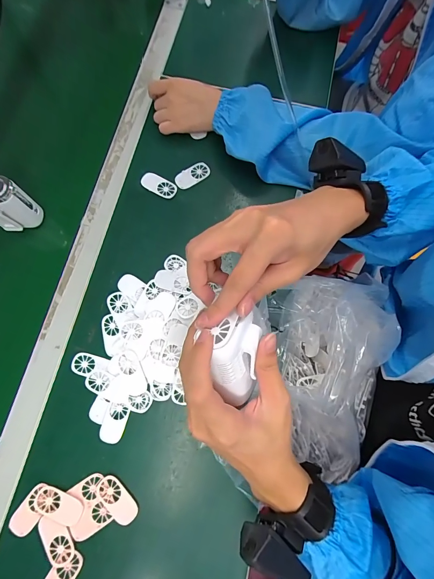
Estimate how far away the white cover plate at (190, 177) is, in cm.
49.3
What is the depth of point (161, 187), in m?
0.48
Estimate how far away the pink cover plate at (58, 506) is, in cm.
36.6
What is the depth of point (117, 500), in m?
0.37
